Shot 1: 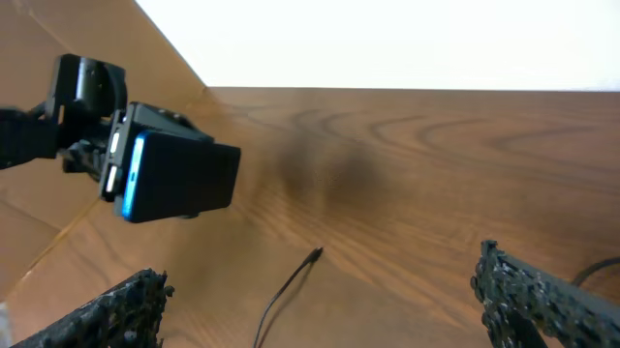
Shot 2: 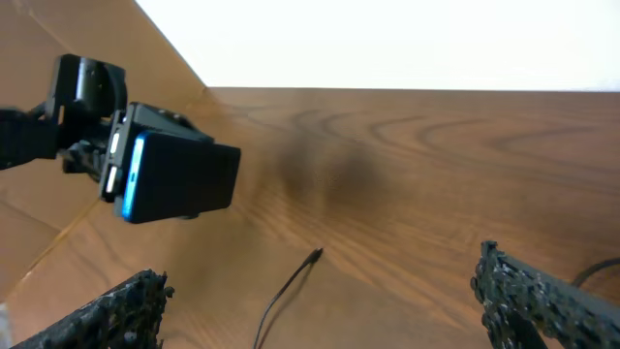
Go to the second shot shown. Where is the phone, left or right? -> left
